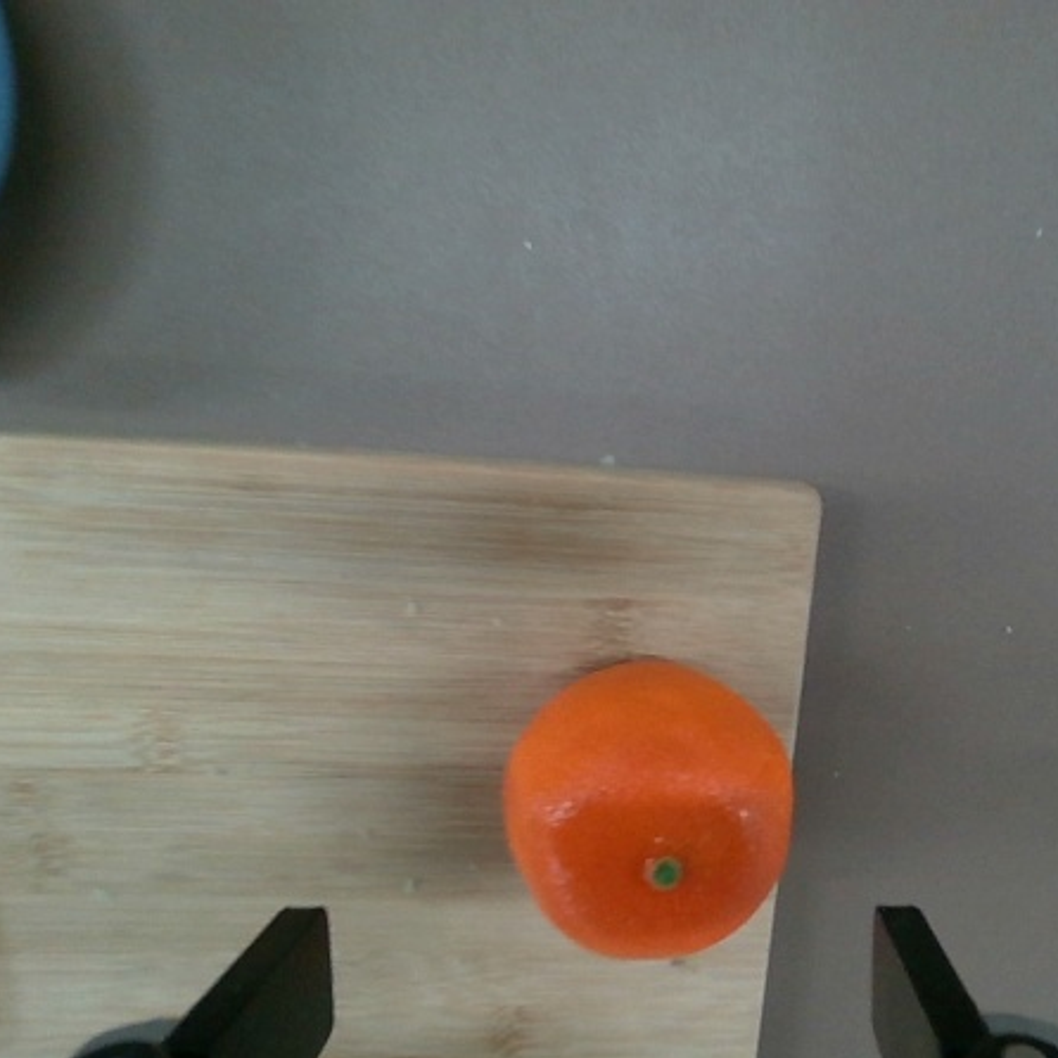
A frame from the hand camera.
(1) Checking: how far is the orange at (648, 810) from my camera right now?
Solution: ~21.3 centimetres
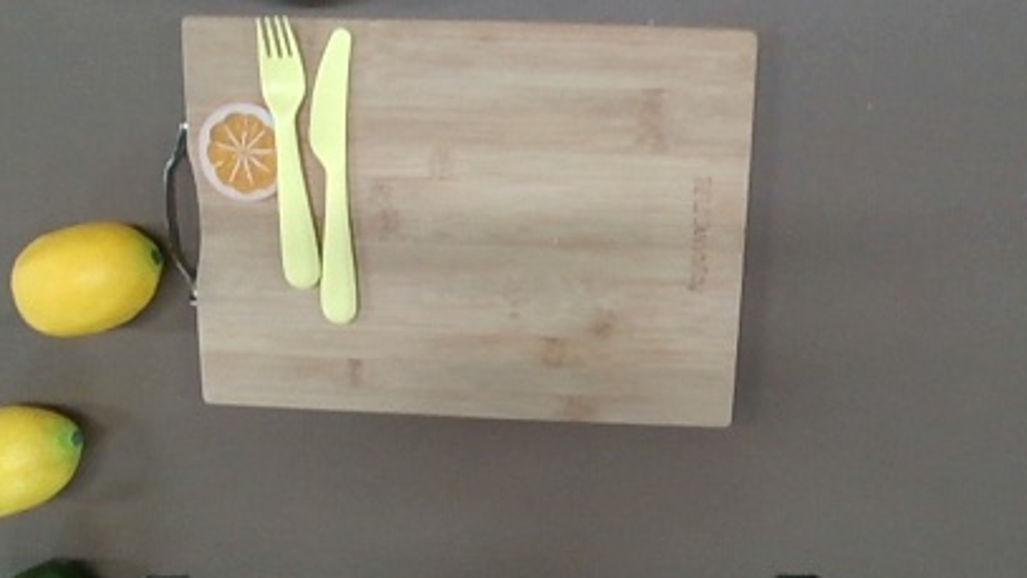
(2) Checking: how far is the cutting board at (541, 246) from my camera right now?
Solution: ~57.4 centimetres
